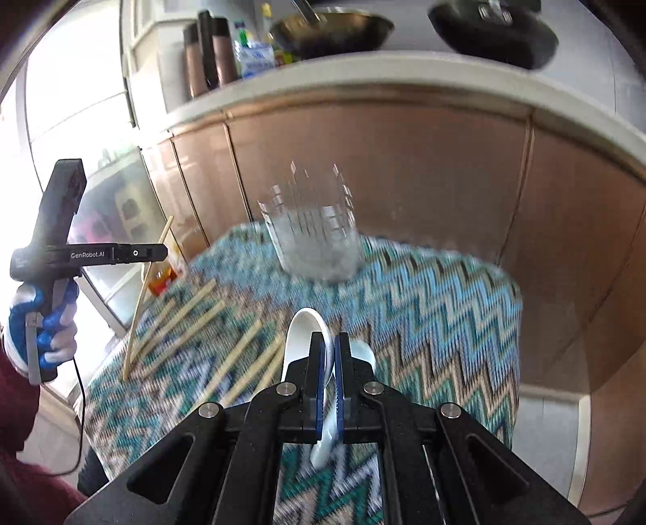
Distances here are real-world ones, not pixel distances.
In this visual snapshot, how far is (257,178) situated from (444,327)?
475 millimetres

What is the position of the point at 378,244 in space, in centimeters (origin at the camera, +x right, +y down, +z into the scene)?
(9.2, -5.6, 45.7)

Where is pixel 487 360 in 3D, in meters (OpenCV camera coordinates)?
(0.201, 0.108, 0.256)

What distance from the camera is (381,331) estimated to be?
0.315 m

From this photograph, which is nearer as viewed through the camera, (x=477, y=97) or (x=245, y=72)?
(x=477, y=97)

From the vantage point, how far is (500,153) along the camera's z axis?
268 millimetres

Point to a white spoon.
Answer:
(300,330)

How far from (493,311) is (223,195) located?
2.156ft

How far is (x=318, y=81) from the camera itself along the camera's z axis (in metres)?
0.309

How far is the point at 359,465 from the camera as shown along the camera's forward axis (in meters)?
0.196

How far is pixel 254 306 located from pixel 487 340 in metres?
0.345

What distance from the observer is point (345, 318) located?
0.341m

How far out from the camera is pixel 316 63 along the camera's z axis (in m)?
0.286

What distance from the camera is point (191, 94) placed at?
0.467m

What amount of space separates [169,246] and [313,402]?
1166 mm

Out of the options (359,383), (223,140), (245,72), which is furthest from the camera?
(245,72)

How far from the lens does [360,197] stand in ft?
1.438
